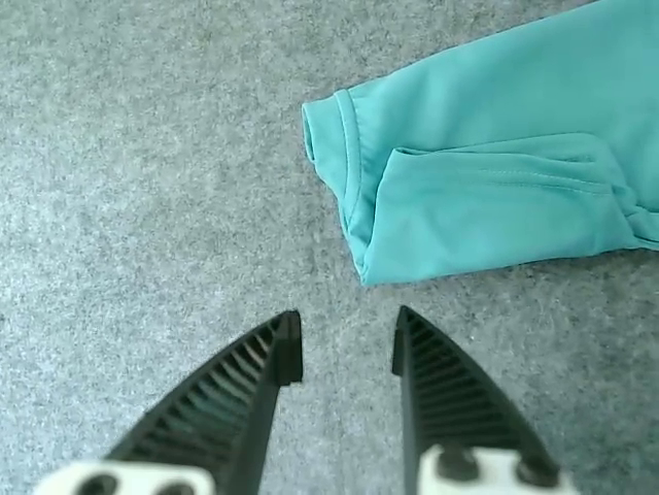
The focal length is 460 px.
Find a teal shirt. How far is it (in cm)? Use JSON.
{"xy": [495, 176], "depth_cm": 25.2}
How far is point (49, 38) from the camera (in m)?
0.35
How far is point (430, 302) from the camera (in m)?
0.27
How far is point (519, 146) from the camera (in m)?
0.26
